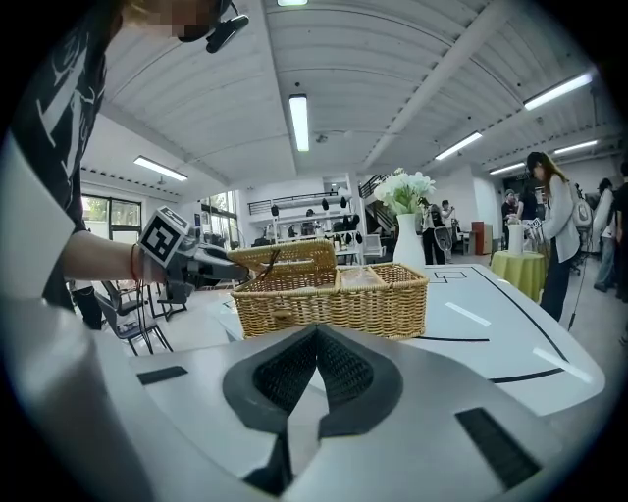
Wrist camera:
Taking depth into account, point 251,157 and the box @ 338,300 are 359.2 centimetres apart.
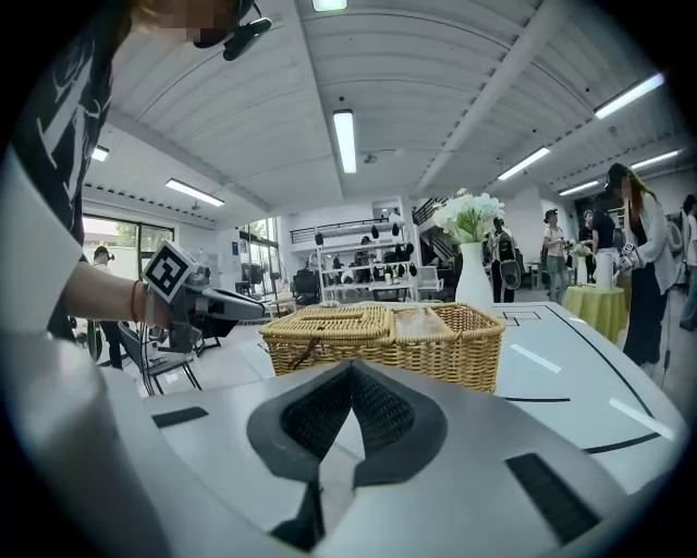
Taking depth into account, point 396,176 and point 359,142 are 137.6 centimetres apart.
